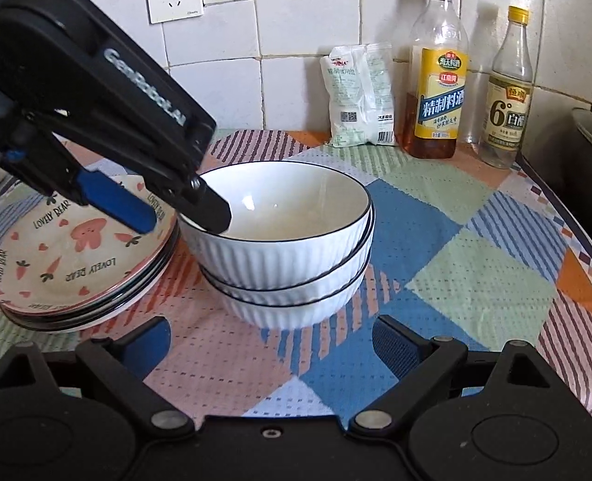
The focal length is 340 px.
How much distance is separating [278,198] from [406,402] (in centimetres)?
20.8

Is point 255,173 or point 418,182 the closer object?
point 255,173

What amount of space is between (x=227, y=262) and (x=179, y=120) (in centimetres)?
9.2

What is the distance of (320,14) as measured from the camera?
16.50 inches

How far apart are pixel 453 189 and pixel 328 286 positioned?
294mm

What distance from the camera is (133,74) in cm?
8.3

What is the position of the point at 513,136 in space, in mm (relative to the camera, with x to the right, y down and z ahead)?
(324, -152, 420)

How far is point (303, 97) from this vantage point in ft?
1.657

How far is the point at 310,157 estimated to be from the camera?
46.6 centimetres

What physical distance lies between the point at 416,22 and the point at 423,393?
0.484 meters

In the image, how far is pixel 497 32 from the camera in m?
0.392

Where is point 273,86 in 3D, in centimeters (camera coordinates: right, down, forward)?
(-3.2, -23.9, 49.7)

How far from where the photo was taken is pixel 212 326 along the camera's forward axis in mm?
251

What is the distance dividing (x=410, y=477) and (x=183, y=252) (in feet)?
0.987

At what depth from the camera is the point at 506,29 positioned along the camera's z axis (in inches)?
15.14

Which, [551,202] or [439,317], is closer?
[439,317]

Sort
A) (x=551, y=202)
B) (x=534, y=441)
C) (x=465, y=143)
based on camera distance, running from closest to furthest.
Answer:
(x=534, y=441)
(x=551, y=202)
(x=465, y=143)

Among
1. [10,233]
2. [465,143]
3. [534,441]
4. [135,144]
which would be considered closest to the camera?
[534,441]

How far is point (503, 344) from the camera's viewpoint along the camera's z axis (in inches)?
8.93

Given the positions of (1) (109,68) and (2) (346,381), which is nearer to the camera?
(1) (109,68)

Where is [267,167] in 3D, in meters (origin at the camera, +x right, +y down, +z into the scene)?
(-0.021, -0.055, 0.256)

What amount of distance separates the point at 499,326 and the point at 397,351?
18.9 centimetres

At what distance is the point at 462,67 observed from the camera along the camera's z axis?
15.21 inches
